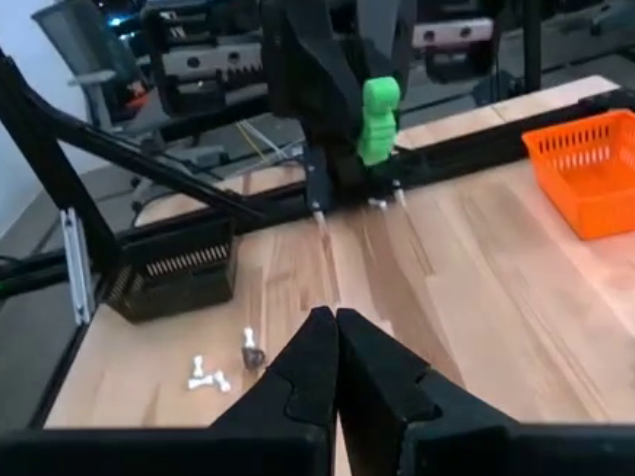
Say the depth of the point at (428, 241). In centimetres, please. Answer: 53.3 cm
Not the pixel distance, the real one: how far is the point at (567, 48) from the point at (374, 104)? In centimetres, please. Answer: 338.2 cm
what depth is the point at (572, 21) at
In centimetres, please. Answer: 334.1 cm
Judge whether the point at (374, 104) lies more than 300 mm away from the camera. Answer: no
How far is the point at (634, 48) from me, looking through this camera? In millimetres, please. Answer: 2769 mm
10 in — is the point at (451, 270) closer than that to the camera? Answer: no
